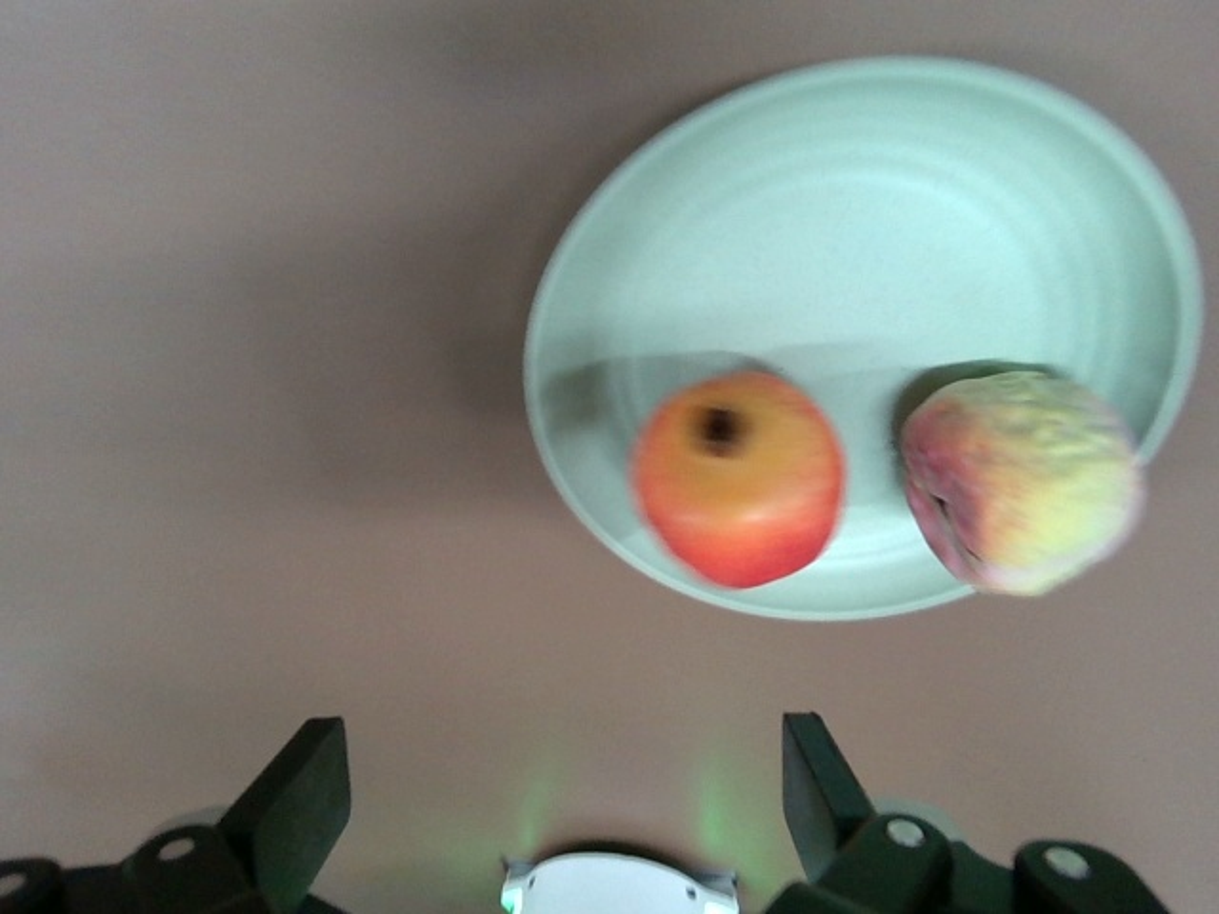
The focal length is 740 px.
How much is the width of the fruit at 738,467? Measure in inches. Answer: ~3 in.
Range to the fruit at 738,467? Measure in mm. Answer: ~241 mm.
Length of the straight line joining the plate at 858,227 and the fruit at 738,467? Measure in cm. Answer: ~9 cm.
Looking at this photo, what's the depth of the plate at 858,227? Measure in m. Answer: ~0.24 m.
